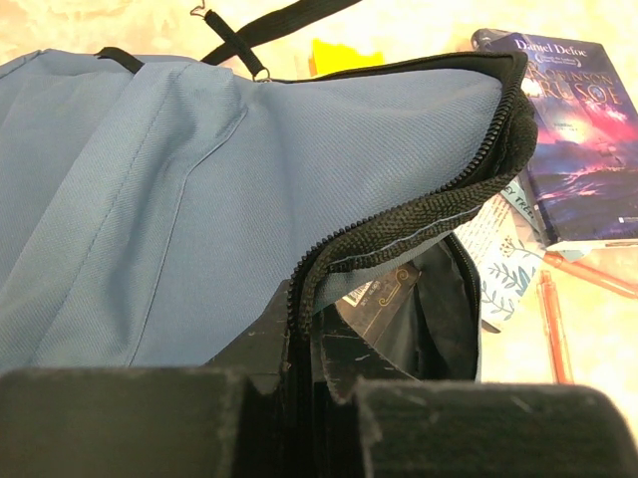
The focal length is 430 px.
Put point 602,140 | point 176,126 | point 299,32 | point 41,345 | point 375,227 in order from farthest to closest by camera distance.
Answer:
point 299,32 > point 602,140 > point 176,126 > point 41,345 > point 375,227

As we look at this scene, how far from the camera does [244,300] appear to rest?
8.38 inches

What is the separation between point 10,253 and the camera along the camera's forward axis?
0.807 ft

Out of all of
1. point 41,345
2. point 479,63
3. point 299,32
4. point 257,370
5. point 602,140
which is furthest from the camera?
point 299,32

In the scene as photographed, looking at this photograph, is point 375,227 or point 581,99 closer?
point 375,227

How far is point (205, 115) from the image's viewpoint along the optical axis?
0.250 m

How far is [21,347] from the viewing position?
0.200 metres

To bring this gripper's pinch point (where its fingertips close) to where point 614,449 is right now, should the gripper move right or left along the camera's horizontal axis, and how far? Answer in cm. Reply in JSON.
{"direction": "right", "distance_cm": 2.6}

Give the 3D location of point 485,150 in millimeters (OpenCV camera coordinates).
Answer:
(51, -27, 134)

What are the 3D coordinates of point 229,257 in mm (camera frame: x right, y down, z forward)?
(-47, 10, 222)

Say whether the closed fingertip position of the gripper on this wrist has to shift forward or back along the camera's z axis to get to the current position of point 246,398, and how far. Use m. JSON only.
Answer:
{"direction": "back", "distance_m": 0.110}

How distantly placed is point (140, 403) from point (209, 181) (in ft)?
0.711

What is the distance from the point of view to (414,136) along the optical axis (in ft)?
0.493

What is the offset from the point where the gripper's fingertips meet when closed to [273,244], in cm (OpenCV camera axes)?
(-1.8, -1.7, 6.9)

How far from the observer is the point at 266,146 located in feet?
0.769

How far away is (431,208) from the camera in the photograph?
4.48 inches

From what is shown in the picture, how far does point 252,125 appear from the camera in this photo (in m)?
0.246

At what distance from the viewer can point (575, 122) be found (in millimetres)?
381

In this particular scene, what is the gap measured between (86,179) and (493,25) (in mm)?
434

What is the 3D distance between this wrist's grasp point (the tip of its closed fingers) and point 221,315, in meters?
0.080

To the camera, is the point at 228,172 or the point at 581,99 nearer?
the point at 228,172

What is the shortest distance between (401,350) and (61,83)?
0.989ft

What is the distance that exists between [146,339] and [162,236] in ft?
0.179

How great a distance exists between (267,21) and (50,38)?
20.7 centimetres

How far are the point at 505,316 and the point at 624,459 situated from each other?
1.168ft

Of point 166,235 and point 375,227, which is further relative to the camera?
point 166,235

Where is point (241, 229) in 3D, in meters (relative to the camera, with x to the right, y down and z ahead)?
(-0.041, -0.005, 0.225)
